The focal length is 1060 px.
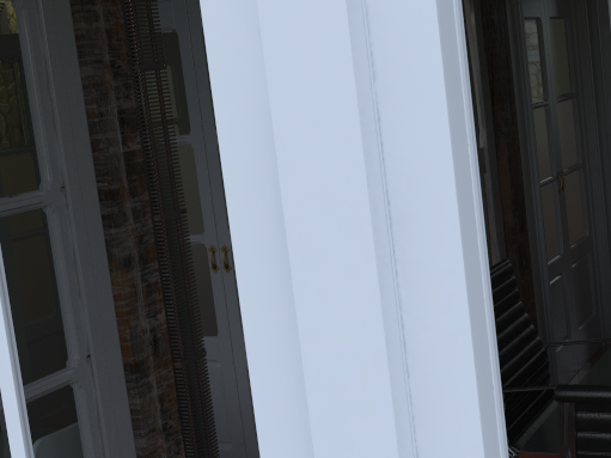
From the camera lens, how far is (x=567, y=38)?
5943mm

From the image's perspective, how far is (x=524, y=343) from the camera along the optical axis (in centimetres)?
395

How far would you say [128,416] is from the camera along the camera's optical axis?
2769 millimetres

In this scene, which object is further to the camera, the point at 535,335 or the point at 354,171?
the point at 535,335

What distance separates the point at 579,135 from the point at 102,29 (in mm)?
3941

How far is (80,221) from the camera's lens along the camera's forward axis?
264 cm

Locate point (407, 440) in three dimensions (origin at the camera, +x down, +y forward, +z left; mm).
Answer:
(147, 737, -71)

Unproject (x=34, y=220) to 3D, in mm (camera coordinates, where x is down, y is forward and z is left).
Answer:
(-21, 2549, 628)

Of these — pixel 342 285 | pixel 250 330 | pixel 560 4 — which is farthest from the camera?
pixel 560 4

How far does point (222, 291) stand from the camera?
4.60 meters

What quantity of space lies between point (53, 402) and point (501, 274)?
6.28 ft

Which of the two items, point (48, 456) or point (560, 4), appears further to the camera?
point (560, 4)

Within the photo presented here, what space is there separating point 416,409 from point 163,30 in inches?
156

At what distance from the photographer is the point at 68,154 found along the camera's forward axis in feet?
8.56

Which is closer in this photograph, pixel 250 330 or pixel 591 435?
pixel 250 330

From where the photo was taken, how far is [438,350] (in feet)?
2.36

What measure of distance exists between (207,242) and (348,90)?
154 inches

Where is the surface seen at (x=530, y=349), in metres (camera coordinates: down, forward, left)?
(0.46, 3.97, -0.85)

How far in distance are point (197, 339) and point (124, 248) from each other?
1.19 ft

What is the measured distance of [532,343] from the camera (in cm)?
402

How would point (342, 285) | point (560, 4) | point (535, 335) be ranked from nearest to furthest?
point (342, 285)
point (535, 335)
point (560, 4)

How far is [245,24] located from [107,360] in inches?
81.1

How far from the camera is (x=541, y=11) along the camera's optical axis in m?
5.51
